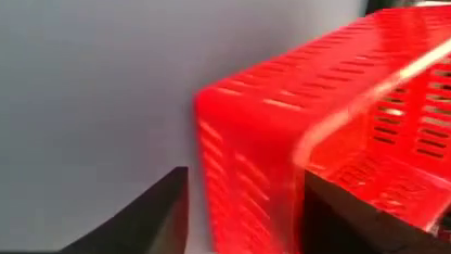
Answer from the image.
left or right from the fingertips to the red basket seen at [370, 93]: Right.
sensor-to-red basket distance: 9.4 centimeters.
